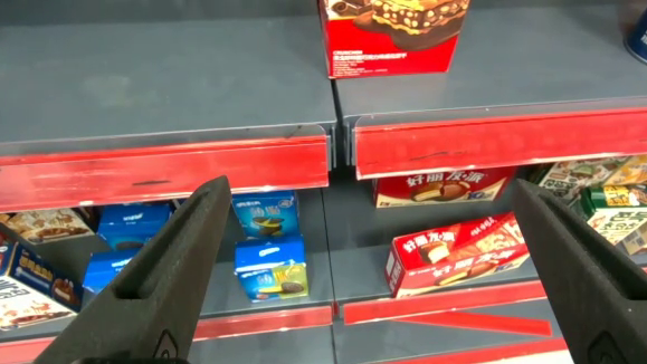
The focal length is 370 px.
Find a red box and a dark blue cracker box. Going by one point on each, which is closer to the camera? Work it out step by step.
Red box: pixel (389, 37), depth ≈ 26.5 cm
Dark blue cracker box: pixel (270, 262), depth ≈ 53.0 cm
Comparison: 26.5 < 53.0
Closer to the camera: red box
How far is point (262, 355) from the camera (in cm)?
96.7
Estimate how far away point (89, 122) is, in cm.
26.0
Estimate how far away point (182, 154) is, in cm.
25.5
